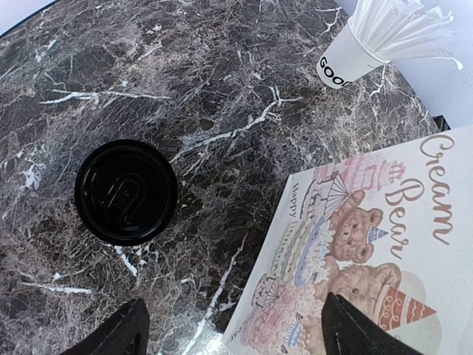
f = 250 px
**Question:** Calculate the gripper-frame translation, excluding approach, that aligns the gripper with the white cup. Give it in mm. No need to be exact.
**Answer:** 168 mm right, 118 mm up.

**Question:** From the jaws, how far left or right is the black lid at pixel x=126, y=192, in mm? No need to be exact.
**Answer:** 96 mm left.

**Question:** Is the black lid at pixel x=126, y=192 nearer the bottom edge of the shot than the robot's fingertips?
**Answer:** No.

